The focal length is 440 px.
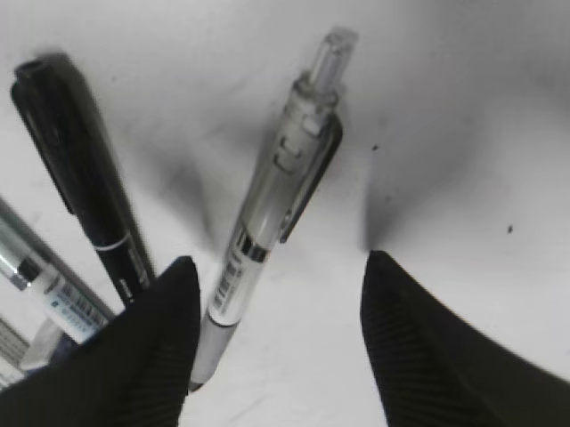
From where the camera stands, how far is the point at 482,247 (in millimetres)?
132

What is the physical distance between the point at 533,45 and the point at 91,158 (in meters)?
0.10

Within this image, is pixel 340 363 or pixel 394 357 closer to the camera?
pixel 394 357

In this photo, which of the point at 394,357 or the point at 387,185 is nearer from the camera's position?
the point at 394,357

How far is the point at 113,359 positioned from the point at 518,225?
111 millimetres

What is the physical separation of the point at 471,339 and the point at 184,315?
0.203 feet

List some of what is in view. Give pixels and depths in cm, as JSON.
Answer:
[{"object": "grey pen", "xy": [267, 213], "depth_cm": 11.3}, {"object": "black pen", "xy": [85, 178], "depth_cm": 10.9}]

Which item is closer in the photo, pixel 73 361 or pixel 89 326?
pixel 73 361

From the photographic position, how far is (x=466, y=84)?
100mm

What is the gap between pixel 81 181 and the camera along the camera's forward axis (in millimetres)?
109

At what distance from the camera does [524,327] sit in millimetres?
157

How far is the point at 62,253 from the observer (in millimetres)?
135

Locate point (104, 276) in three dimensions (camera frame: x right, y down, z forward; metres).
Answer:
(-0.059, 0.025, 0.142)

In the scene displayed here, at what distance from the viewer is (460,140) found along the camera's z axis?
0.357 ft

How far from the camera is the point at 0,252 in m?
0.13

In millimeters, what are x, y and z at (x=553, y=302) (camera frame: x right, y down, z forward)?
(90, 35, 148)

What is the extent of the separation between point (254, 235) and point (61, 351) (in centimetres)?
8.9

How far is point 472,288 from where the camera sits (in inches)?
5.68
